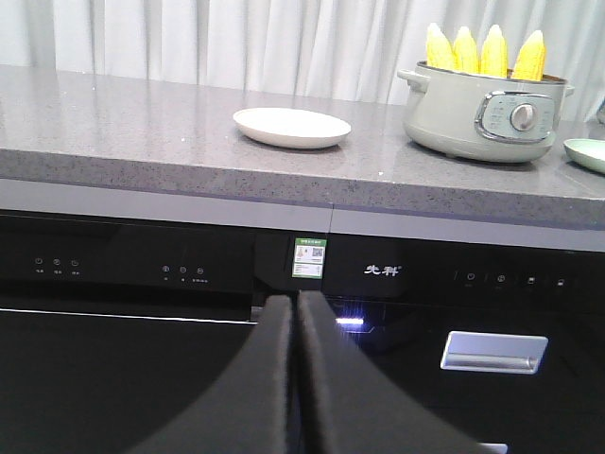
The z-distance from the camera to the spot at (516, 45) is 1176 millimetres.
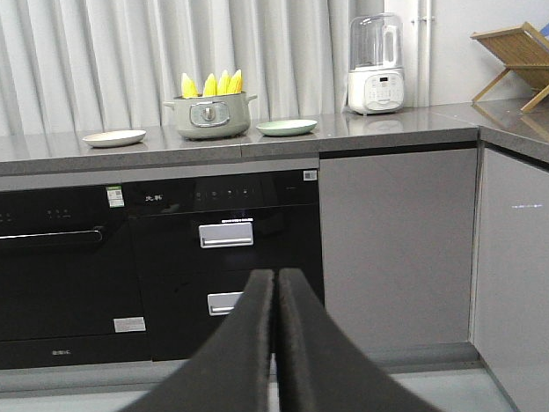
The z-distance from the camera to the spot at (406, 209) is 1322 millimetres.
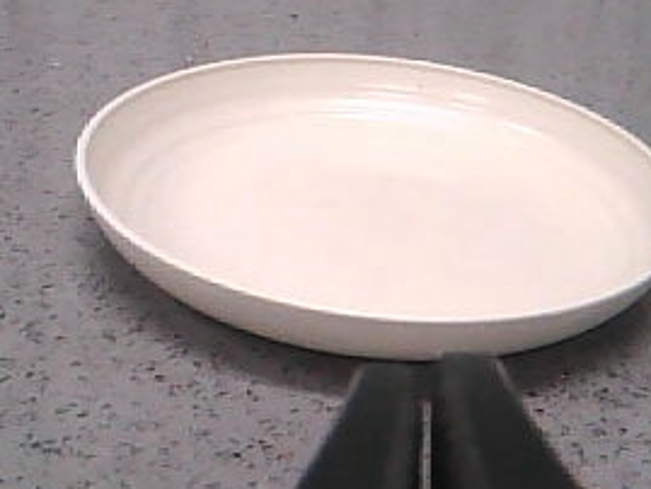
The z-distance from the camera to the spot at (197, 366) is 332 millimetres.
